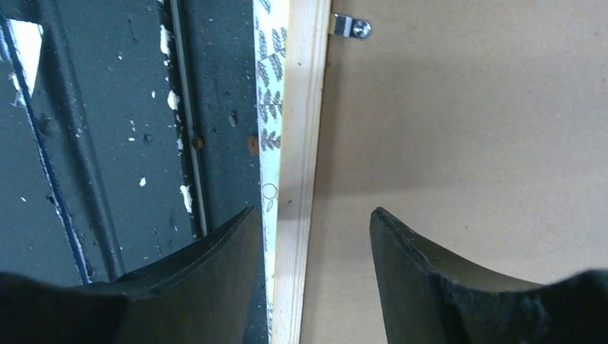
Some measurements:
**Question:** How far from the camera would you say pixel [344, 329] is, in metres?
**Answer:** 0.208 m.

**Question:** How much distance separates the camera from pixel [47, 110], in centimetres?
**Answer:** About 15.0 cm.

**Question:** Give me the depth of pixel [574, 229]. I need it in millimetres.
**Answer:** Somewhere near 177 mm.

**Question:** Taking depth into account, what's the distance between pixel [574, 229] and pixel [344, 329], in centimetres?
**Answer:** I get 14.2 cm.

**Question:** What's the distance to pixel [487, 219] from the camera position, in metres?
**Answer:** It's about 0.171 m away.

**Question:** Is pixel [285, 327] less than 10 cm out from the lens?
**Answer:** nope

